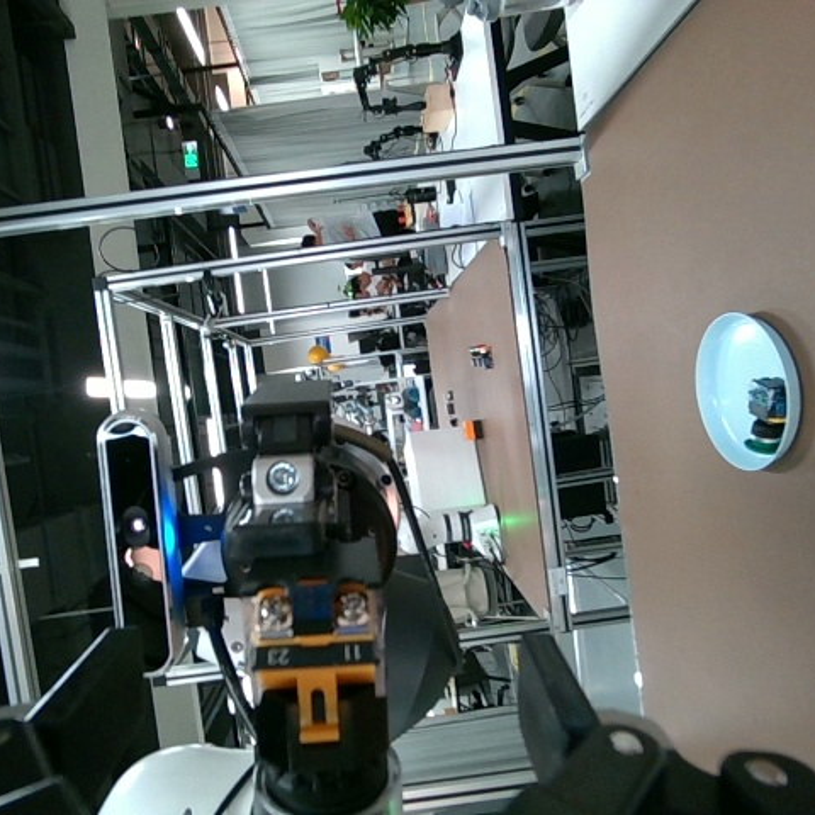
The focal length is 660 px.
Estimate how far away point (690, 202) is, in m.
0.85
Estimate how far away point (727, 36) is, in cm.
72.8
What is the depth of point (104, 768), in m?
0.13
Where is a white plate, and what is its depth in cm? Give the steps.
Position in the image: (742, 348)
Edge pixels: (748, 316), (748, 469)
Apparent span = 469 − 316 = 153 px
Physical span ≈ 17.7 cm
Distance = focal length × physical span ÷ apparent span = 660 × 17.7 ÷ 153 = 76.4 cm
